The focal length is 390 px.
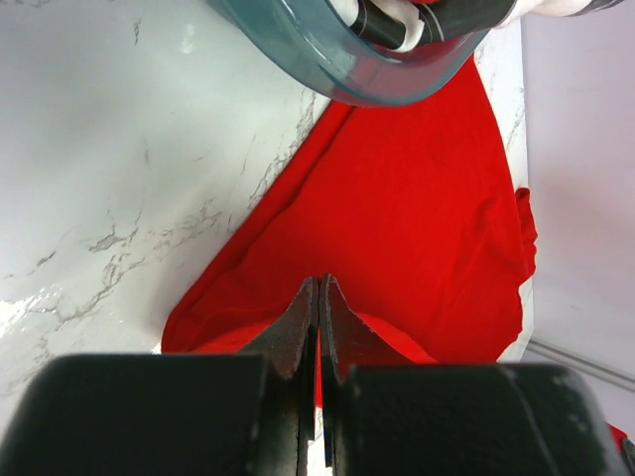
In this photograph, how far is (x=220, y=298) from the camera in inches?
7.99

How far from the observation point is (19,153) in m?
0.130

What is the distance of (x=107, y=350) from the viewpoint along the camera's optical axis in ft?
0.556

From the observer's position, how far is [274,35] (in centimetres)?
10.5

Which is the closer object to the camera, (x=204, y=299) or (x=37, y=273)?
(x=37, y=273)

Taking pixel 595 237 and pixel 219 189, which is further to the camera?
pixel 595 237

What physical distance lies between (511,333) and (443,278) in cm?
30.7

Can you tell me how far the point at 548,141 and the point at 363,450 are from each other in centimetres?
57.2

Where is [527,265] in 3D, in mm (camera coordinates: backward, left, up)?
(-559, -296, -37)

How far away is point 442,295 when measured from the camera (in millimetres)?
428

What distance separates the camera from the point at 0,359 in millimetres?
141

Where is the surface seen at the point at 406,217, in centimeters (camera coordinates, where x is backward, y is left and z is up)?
(-32.7, -7.0, 1.8)

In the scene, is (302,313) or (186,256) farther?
(186,256)

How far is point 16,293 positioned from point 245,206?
4.05 inches

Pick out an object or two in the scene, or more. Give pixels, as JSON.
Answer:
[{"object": "see-through teal tub", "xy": [298, 39]}]

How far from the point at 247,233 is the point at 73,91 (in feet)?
0.327

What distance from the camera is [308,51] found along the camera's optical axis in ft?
0.349

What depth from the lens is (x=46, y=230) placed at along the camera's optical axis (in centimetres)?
14.1
